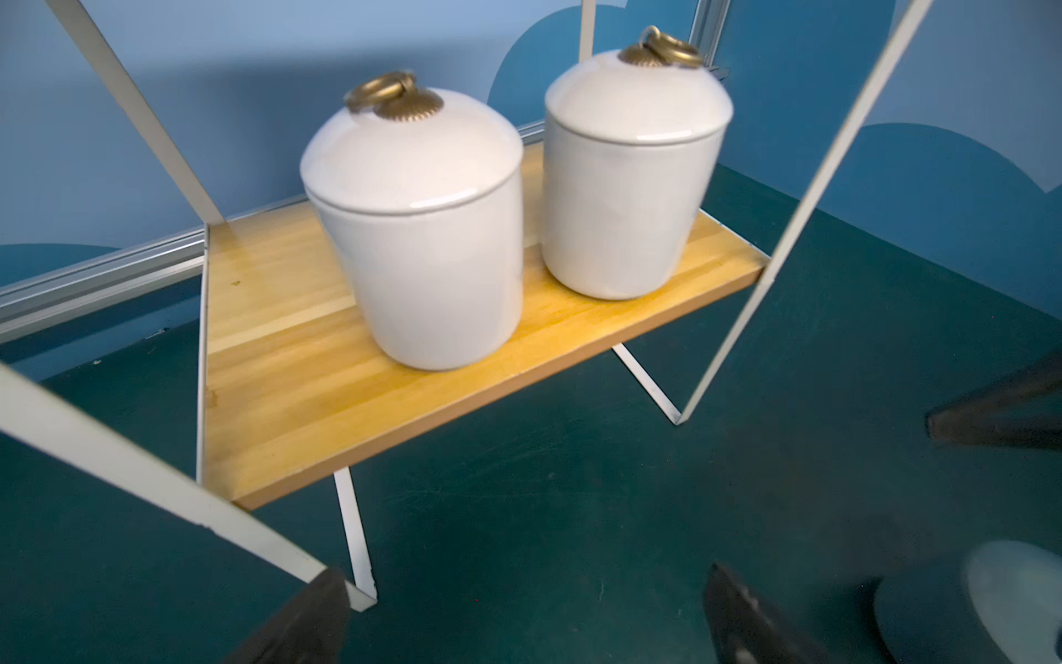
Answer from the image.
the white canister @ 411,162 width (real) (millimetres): 65
